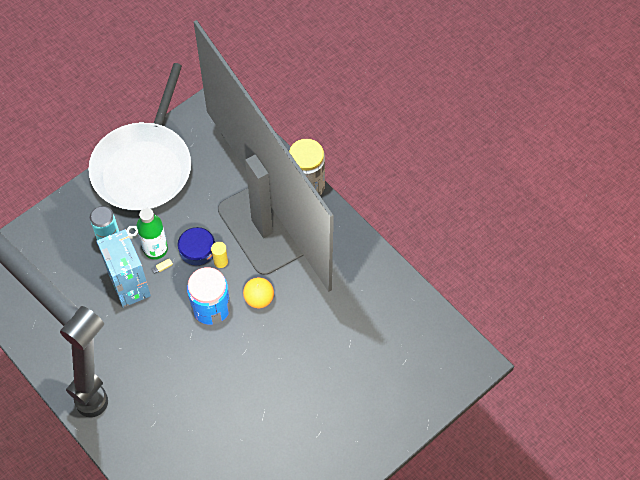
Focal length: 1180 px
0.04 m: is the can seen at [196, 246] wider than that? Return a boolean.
True
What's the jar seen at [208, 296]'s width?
0.09 m.
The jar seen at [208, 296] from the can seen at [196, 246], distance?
0.19 m.
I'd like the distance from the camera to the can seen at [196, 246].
2.68 m.
